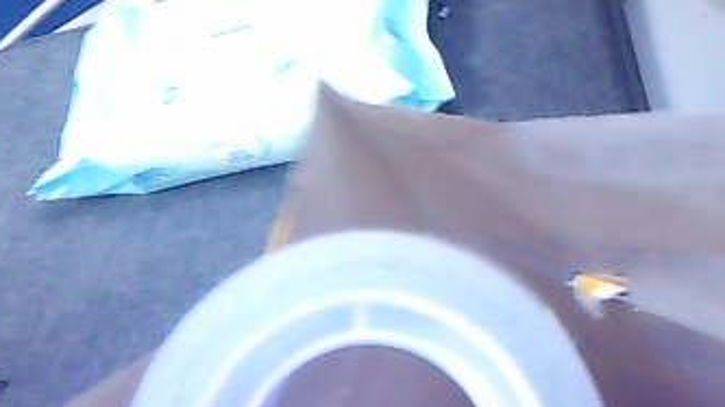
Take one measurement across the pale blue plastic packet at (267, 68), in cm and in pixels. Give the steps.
Real span ≈ 21.0 cm
Edge pixels: (66, 121), (424, 28)
Span in pixels = √((424 − 66)² + (121 − 28)²) = 370 px
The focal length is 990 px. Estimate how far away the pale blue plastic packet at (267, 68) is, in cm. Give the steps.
Distance from the camera = focal length × real span / span in pixels = 990 × 21.0 / 370 = 56.2 cm
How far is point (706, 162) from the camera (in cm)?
18.9
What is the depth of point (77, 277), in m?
0.531
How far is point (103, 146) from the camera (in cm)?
54.2
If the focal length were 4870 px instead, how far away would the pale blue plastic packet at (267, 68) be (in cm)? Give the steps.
Distance from the camera = focal length × real span / span in pixels = 4870 × 21.0 / 370 = 276.4 cm
